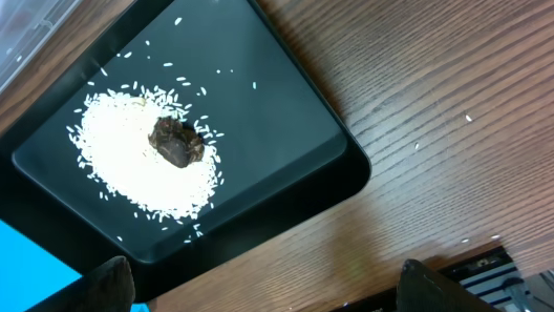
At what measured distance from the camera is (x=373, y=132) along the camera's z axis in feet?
0.888

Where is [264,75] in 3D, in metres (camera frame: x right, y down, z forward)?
(-0.009, -0.058, 0.245)

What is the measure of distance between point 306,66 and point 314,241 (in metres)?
0.173

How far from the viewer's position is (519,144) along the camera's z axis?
0.897 feet

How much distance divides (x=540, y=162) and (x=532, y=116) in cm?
4.6

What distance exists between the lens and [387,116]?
0.263m

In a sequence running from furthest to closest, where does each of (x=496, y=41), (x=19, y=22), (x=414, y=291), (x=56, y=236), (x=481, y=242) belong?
(x=481, y=242), (x=56, y=236), (x=496, y=41), (x=19, y=22), (x=414, y=291)

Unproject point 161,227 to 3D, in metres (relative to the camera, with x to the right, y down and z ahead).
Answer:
(-0.112, 0.069, 0.325)

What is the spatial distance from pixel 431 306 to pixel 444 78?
209mm

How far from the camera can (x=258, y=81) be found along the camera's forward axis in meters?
0.248

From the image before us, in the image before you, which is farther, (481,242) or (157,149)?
(481,242)

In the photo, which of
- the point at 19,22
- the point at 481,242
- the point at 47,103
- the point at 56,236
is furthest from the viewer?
the point at 481,242

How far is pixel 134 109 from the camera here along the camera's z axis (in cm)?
25.9

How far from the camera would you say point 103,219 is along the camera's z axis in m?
0.321

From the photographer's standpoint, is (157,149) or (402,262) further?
(402,262)

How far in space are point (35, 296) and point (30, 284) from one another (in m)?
0.022

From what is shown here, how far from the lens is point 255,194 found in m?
0.303

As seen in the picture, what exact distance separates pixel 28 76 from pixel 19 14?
60 millimetres

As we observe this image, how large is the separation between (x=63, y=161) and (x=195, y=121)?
0.418ft

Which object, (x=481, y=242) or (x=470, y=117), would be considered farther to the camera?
(x=481, y=242)

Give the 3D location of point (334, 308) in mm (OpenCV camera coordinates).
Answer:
(59, 159, 358)

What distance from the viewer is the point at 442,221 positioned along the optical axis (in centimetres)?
31.6

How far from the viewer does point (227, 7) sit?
0.725ft
